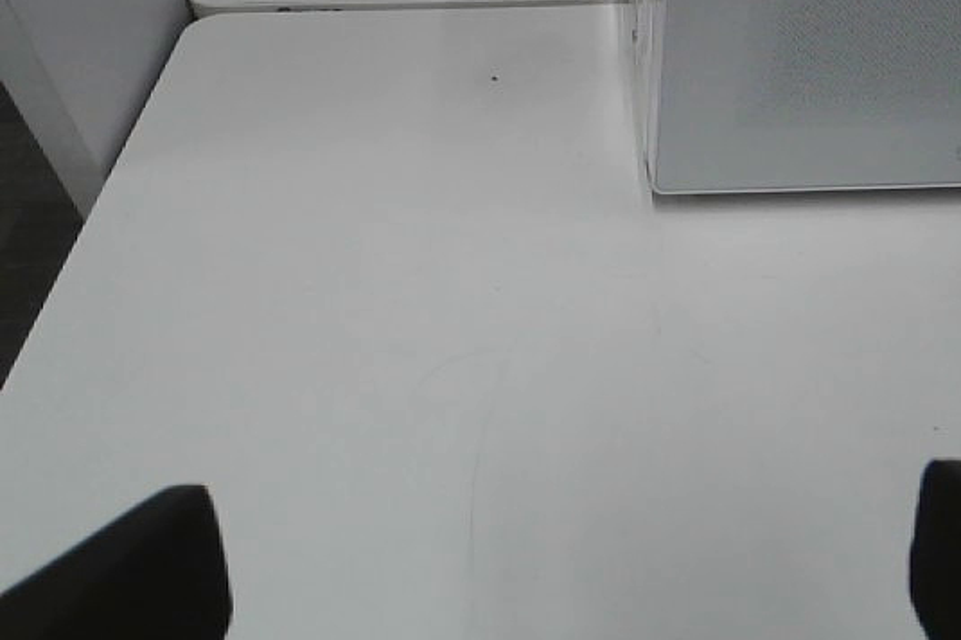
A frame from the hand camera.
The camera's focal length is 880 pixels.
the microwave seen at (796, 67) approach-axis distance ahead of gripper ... 14.7 inches
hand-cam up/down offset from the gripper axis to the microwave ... up: 1.7 inches
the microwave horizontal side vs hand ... right
